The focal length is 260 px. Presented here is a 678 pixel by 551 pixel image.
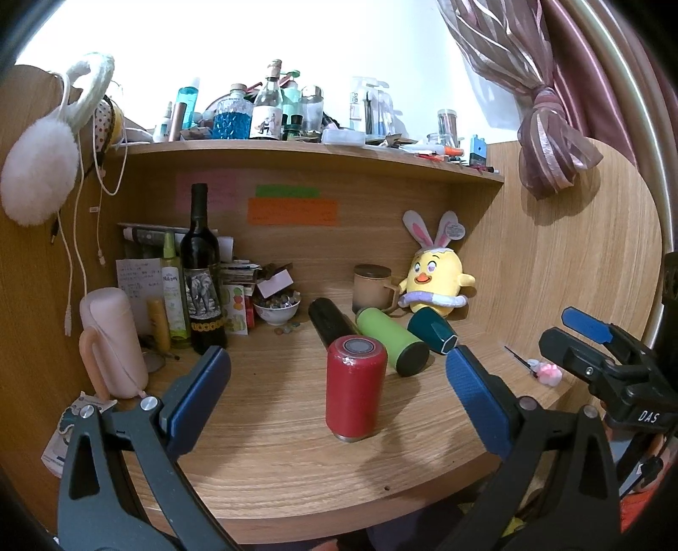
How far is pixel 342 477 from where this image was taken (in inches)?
8.45

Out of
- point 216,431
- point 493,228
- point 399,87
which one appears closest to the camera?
point 216,431

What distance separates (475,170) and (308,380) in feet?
1.65

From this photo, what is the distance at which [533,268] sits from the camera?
0.42m

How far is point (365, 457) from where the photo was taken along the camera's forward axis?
243 millimetres

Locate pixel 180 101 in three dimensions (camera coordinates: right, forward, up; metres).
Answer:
(-0.301, 0.345, 0.331)

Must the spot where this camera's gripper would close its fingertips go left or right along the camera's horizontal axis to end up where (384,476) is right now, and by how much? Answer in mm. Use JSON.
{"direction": "right", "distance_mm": 49}

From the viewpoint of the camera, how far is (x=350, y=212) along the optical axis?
627 mm

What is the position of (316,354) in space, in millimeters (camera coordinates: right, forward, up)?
(-40, 461, -146)

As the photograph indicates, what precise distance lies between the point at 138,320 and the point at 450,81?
1.05m

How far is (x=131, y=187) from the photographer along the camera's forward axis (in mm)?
380

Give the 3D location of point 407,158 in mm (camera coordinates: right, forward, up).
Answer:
(117, 400, 197)

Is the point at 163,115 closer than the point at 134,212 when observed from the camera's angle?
Yes

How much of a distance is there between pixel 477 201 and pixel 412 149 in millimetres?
236

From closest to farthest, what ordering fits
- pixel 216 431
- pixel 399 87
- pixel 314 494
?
pixel 314 494 < pixel 216 431 < pixel 399 87

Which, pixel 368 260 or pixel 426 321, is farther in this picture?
pixel 368 260

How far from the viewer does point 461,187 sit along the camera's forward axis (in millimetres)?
618

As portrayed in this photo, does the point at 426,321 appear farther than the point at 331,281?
No

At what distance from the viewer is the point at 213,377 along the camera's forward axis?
8.7 centimetres

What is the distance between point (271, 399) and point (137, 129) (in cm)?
49.1

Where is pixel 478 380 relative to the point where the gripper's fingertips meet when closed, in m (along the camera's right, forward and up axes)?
(0.051, -0.051, -0.004)

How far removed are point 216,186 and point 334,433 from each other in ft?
1.76

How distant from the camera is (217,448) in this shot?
0.23 meters

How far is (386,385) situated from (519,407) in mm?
349

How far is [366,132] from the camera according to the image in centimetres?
54.2

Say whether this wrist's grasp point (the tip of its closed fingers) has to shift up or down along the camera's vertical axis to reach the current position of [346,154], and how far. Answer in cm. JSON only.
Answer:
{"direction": "up", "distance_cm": 22.2}

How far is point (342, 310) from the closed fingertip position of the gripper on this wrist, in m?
0.54
